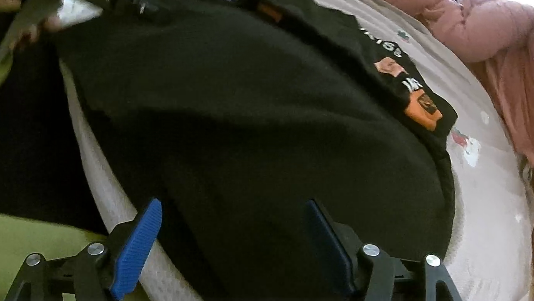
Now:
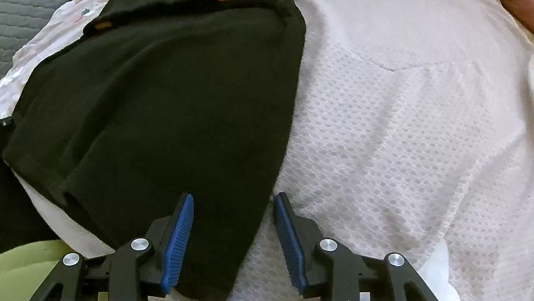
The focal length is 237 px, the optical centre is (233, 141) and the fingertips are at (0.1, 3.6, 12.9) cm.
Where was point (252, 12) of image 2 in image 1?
[425, 153]
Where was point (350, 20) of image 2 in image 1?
[468, 214]
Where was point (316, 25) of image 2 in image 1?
[456, 210]
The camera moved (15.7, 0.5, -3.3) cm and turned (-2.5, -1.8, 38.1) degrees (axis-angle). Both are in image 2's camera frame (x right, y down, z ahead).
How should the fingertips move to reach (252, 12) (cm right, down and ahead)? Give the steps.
In image 1: (425, 153)
Lens distortion: too large to triangulate
Depth ≈ 22.2 cm
Right of the camera ≈ 2.0 cm
Down from the camera ≈ -13.5 cm
Offset = (right, down, depth) − fingertips = (2.0, -13.5, 22.2) − (0.1, 3.6, 12.9) = (1.9, -17.1, 9.3) cm
Would closing now pinch that exact spot? no
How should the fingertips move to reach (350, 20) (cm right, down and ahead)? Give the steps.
In image 1: (468, 214)
Lens distortion: too large to triangulate
Depth ≈ 18.3 cm
Right of the camera ≈ 11.1 cm
Down from the camera ≈ -11.4 cm
Offset = (right, down, depth) − fingertips = (11.1, -11.4, 18.3) − (0.1, 3.6, 12.9) = (11.0, -15.0, 5.4) cm
Would closing now pinch that exact spot? no
